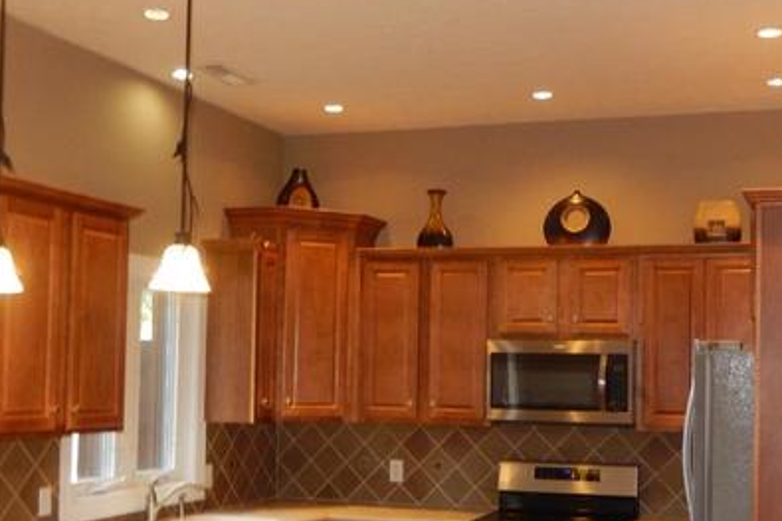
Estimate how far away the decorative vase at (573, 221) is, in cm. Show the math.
Edge pixels: (542, 225), (612, 225)
Real span ≈ 36.6 cm
Span in the image = 612 - 542 = 70 px
Focal length ≈ 1110 px
Depth = focal length · real span / span in the image = 1110 · 36.6 / 70 = 580.4 cm
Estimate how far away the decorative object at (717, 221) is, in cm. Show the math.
Edge pixels: (693, 222), (742, 222)
Real span ≈ 25.5 cm
Span in the image = 742 - 693 = 49 px
Depth = focal length · real span / span in the image = 1110 · 25.5 / 49 = 577.7 cm
